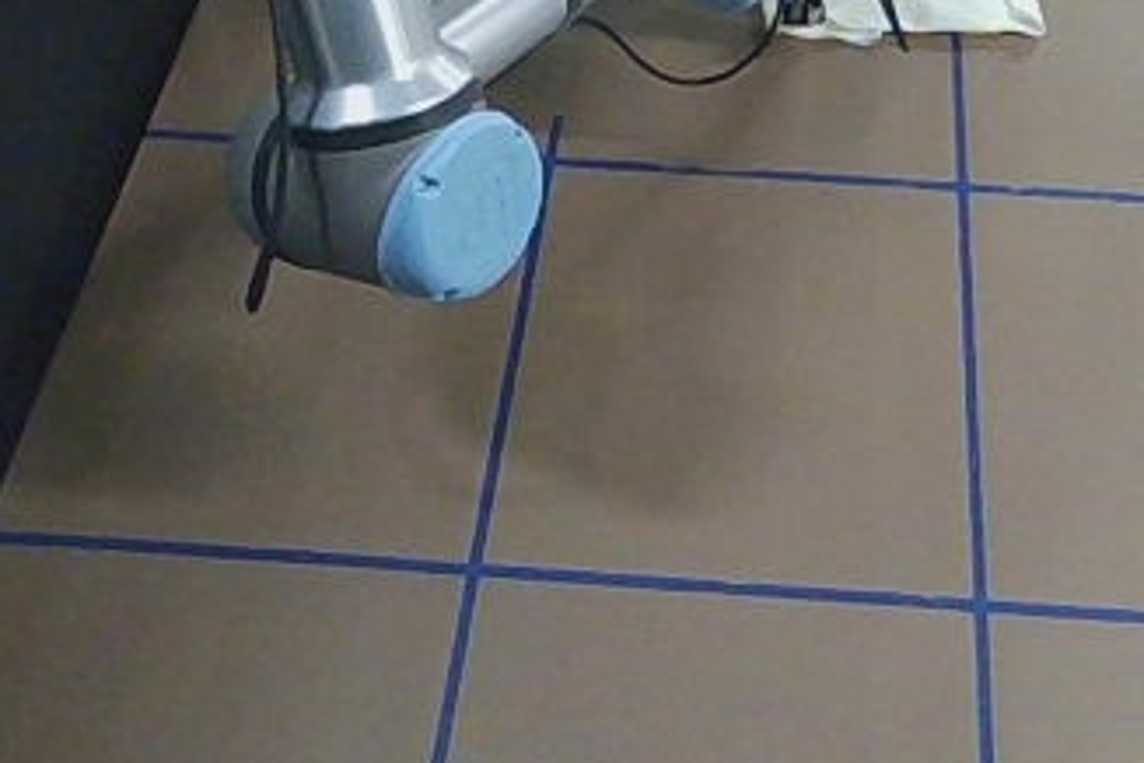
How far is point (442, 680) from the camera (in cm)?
97.3
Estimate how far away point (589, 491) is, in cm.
105.6
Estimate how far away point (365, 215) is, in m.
0.738
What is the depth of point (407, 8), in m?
0.720
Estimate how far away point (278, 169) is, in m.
0.782
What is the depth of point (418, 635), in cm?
99.1
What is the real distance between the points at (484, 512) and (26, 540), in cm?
36.3
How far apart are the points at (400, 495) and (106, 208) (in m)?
0.443
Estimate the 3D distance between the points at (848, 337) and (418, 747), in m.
0.479
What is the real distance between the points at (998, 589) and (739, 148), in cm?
47.9
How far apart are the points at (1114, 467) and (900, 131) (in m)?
0.383
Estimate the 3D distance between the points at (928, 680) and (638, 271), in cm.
43.0
